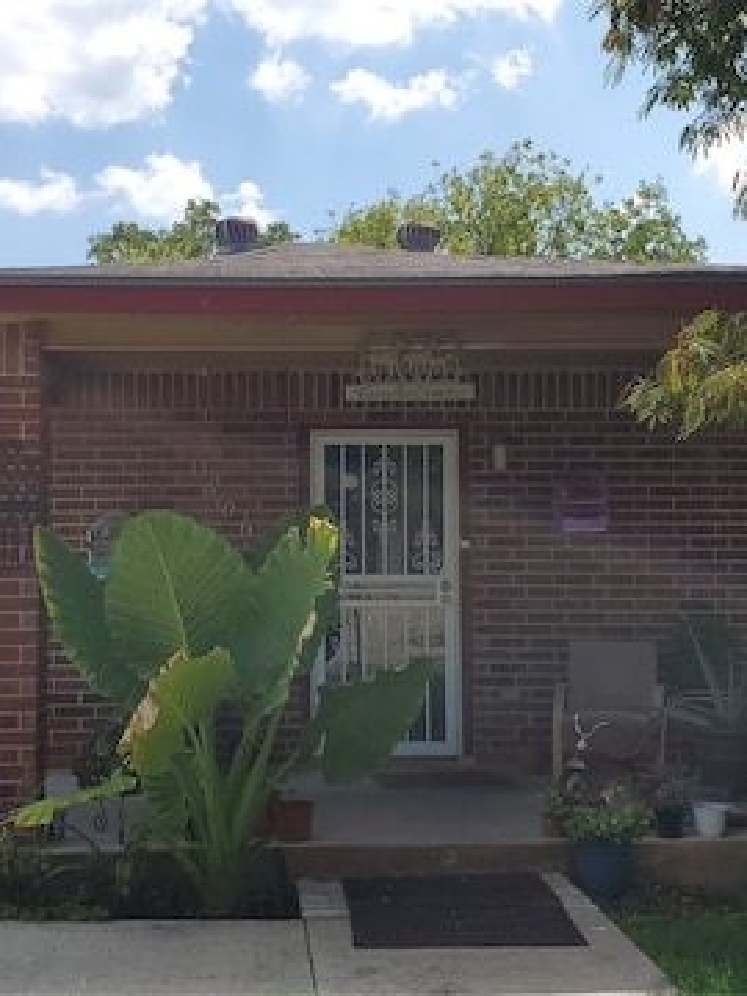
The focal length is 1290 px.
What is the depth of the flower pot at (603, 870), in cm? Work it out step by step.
Opposite edges: (567, 869), (633, 869)
Physical size ≈ 28.9 cm
Size in pixels = 633 − 567 = 66 px
Distance = focal length × physical size / size in pixels = 1290 × 28.9 / 66 = 564.9 cm
